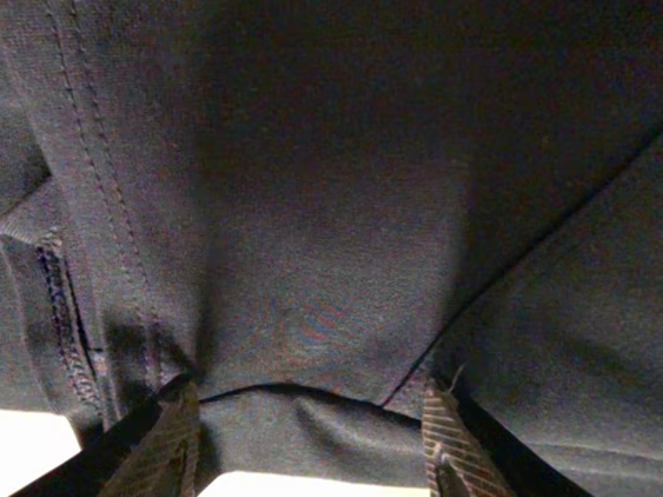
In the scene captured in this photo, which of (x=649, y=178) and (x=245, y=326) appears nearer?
(x=649, y=178)

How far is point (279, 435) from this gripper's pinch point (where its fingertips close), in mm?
26

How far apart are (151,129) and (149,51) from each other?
1.3cm

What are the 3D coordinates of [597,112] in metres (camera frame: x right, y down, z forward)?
(0.042, -0.022, 0.073)

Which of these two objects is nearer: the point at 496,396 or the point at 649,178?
the point at 649,178

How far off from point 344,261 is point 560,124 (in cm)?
4.4

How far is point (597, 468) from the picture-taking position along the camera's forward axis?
11.4cm

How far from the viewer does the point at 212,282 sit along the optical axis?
9.3 cm

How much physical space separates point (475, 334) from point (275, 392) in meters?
0.049

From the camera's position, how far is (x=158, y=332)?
99 mm

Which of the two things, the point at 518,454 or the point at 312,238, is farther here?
the point at 312,238

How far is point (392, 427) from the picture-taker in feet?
0.365

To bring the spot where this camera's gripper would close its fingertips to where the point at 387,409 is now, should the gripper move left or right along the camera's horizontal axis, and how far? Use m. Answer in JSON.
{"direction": "right", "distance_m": 0.018}

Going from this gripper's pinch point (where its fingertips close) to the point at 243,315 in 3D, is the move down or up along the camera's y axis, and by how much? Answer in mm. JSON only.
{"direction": "up", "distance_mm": 20}

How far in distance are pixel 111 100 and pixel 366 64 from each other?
0.043 metres

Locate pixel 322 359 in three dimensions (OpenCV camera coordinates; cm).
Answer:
(-0.2, 2.5, 10.2)

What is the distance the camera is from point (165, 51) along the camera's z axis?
0.227 feet

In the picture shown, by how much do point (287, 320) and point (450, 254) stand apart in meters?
0.037

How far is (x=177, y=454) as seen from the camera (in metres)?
0.079

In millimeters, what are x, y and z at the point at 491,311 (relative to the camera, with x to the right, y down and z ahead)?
(33, 13, 93)

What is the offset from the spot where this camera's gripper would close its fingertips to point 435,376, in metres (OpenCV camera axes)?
(0.027, -0.007, 0.003)

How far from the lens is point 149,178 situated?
0.081 meters

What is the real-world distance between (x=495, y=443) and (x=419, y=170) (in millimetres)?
45

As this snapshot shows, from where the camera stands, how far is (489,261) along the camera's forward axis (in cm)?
8.9

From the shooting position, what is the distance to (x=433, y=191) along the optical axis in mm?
81
